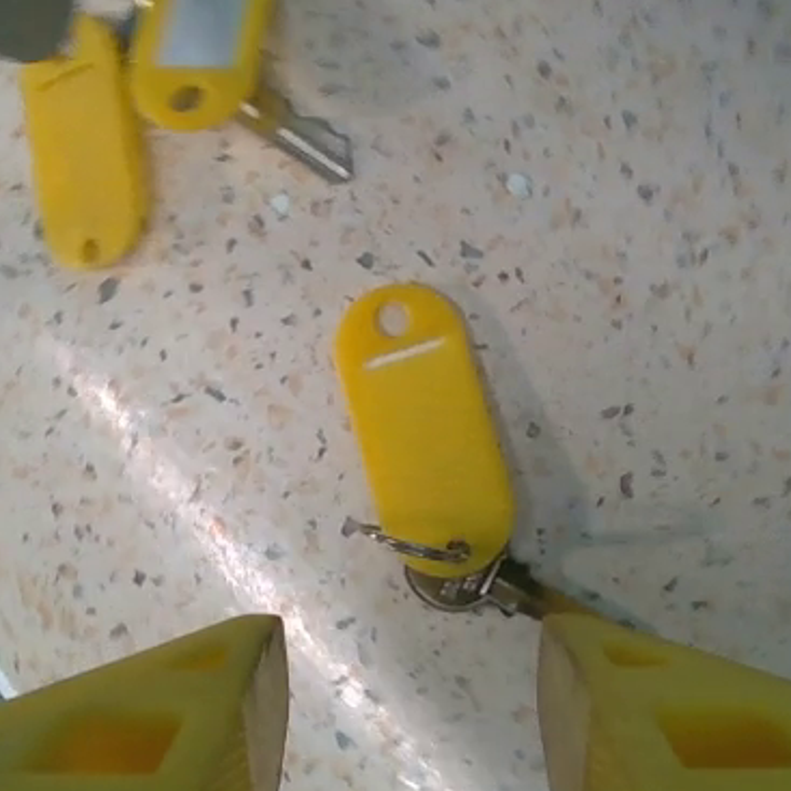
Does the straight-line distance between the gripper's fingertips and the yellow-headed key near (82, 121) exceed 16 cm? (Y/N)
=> N
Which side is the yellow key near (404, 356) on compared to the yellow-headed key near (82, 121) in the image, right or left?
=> Right
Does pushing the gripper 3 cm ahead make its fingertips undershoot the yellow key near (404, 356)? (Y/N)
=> Y
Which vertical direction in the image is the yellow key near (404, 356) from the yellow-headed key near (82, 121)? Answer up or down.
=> Down
